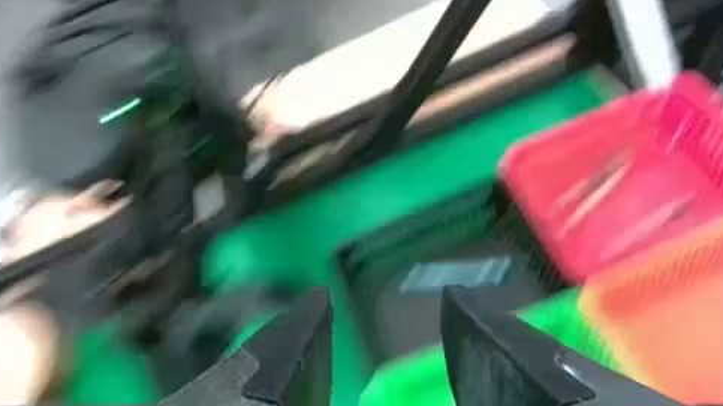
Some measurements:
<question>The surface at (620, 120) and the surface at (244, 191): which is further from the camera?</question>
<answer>The surface at (244, 191)</answer>
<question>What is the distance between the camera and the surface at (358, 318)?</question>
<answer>About 0.397 m</answer>
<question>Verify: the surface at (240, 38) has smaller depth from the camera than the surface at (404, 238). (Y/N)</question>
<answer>N</answer>
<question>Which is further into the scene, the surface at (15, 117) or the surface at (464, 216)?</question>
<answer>The surface at (464, 216)</answer>
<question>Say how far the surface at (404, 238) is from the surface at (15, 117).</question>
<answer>About 0.275 m</answer>
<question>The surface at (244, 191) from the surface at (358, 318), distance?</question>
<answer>About 0.162 m</answer>
